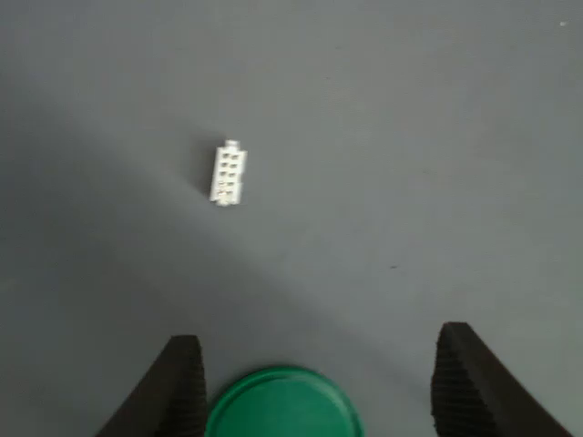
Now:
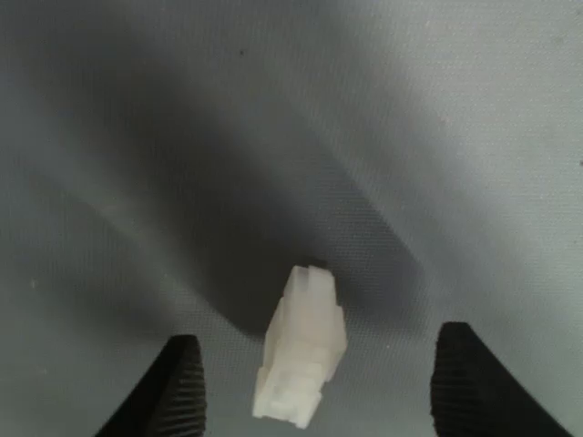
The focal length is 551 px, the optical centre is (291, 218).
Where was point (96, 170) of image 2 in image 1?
[128, 112]
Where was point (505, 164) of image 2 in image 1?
[304, 84]
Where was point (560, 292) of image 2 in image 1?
[348, 144]
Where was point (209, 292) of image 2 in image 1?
[186, 171]
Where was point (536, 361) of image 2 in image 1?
[351, 186]
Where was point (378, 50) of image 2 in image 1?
[241, 43]
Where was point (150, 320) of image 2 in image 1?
[158, 192]
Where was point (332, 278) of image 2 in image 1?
[243, 149]
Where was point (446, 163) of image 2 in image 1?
[280, 87]
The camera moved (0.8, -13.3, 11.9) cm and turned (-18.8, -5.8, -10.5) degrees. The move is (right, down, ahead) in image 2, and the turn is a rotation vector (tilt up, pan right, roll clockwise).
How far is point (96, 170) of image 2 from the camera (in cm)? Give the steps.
Same point in image 1: (128, 112)
Lens distortion: small
Corrected for the turn = (128, 112) rotated by (18.8, 5.8, 10.5) degrees = (211, -118)
Parallax in y = -118 - 170 = -288 px
Pixels from centre = -118 - 218 = -336 px
Depth = (focal length * move down - pixels from centre * move ahead) / parallax = (551 * (-13.3) - (-336) * 11.9) / (-288) = (-7328.3 - (-3998.4)) / (-288) = -3329.9 / (-288) = 11.6 cm
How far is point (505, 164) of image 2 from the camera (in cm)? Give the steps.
Same point in image 1: (304, 84)
Lens distortion: small
Corrected for the turn = (304, 84) rotated by (18.8, 5.8, 10.5) degrees = (413, -123)
Parallax in y = -123 - 164 = -287 px
Pixels from centre = -123 - 218 = -341 px
Depth = (focal length * move down - pixels from centre * move ahead) / parallax = (551 * (-13.3) - (-341) * 11.9) / (-287) = (-7328.3 - (-4057.9)) / (-287) = -3270.4 / (-287) = 11.4 cm
